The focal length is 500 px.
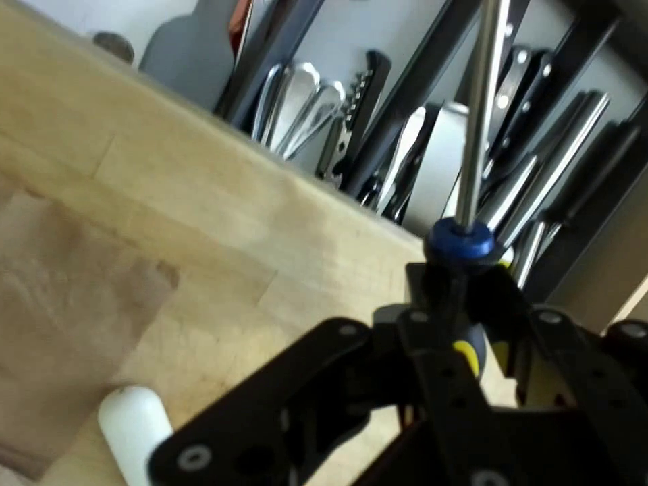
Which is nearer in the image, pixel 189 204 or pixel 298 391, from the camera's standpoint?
pixel 298 391

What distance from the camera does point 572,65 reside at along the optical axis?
0.404 metres

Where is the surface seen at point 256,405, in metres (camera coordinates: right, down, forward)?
(-0.013, 0.031, 0.095)

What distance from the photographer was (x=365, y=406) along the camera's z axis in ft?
0.397

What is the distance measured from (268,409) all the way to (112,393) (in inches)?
7.34

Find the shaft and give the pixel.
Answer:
(483, 115)

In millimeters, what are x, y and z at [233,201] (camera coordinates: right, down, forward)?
(-41, -19, 231)

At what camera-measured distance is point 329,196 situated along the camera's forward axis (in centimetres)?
23.9

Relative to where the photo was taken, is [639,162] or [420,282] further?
[639,162]

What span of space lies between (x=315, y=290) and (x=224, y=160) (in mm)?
80

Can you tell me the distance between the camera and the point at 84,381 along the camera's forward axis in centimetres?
25.1

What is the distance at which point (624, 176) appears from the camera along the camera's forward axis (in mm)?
443

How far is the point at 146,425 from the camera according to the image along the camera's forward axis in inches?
9.84

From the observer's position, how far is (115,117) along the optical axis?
210 millimetres

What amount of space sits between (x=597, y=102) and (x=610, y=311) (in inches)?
7.37

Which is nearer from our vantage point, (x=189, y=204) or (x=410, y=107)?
(x=189, y=204)

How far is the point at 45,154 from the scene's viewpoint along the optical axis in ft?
0.691

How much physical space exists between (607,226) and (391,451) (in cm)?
45.6
